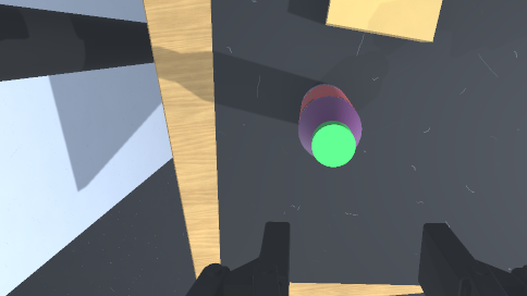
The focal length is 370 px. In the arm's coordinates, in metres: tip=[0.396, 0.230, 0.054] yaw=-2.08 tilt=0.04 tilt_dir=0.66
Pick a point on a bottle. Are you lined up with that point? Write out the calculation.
Bottle: at (332, 133)
Spot straight below the gripper: (335, 160)
Gap right in the picture ≈ -0.002 m
Gap up in the picture ≈ 0.018 m
Picture right, in the arm's axes = (cos(yaw), sin(yaw)) = (cos(-2.08), sin(-2.08)) = (-0.487, -0.873)
Picture up, in the arm's axes = (-sin(yaw), cos(yaw)) = (0.873, -0.487)
Move = gap right * picture right + gap up * picture up = -0.002 * (-0.487, -0.873) + 0.018 * (0.873, -0.487) = (0.017, -0.007) m
Target = tip + move = (0.396, 0.230) + (0.017, -0.007) = (0.413, 0.223) m
Length of the move = sqrt(0.017^2 + (-0.007)^2) = 0.018 m
Lined up (within 0.02 m)? 0.018 < 0.02, so yes
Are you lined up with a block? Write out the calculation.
Block: at (383, 7)
Spot straight below the gripper: (335, 160)
Gap right in the picture ≈ 0.050 m
Gap up in the picture ≈ 0.113 m
Picture right, in the arm's axes = (cos(yaw), sin(yaw)) = (cos(-2.08), sin(-2.08)) = (-0.487, -0.873)
Picture up, in the arm's axes = (-sin(yaw), cos(yaw)) = (0.873, -0.487)
Move = gap right * picture right + gap up * picture up = 0.050 * (-0.487, -0.873) + 0.113 * (0.873, -0.487) = (0.074, -0.099) m
Target = tip + move = (0.396, 0.230) + (0.074, -0.099) = (0.470, 0.131) m
Length of the move = sqrt(0.074^2 + (-0.099)^2) = 0.124 m
Lined up (within 0.02 m)? 0.124 >= 0.02, so no
